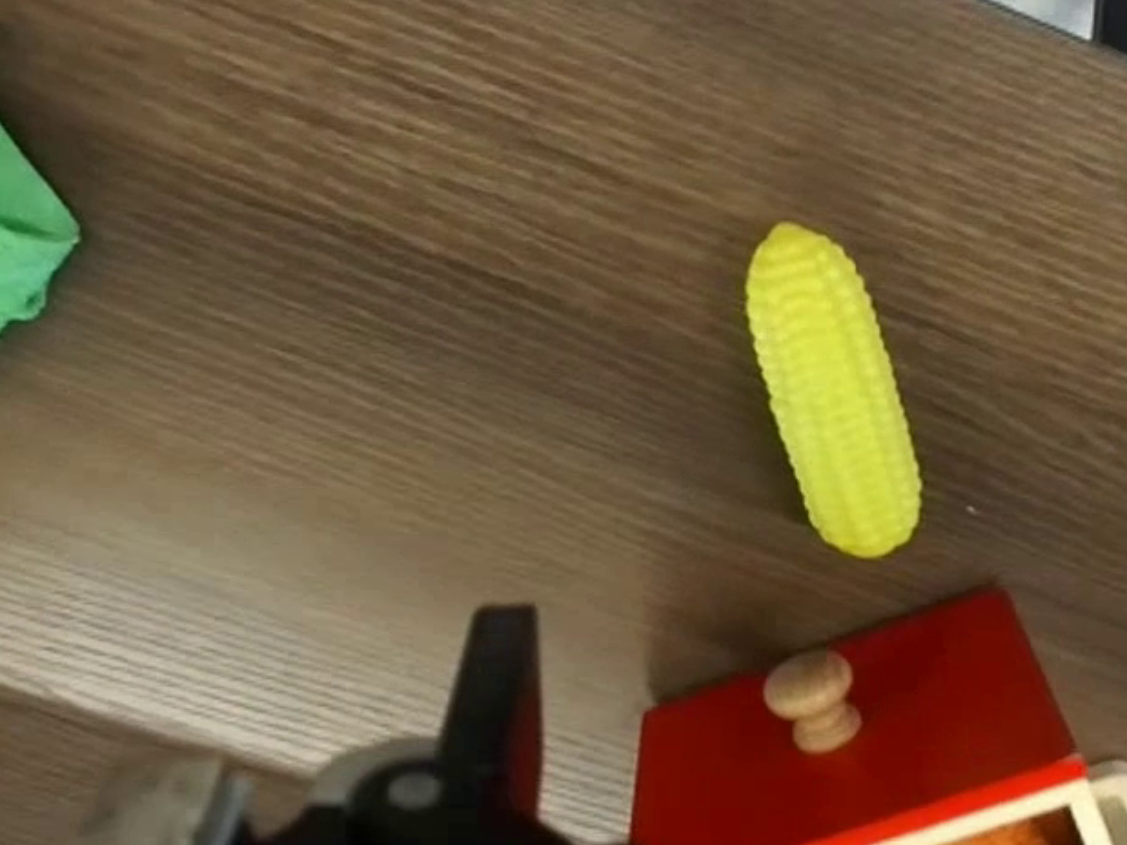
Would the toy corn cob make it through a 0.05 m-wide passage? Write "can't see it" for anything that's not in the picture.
yes

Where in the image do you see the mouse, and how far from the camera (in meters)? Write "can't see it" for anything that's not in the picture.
can't see it

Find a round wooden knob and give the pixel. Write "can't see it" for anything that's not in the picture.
(811, 698)

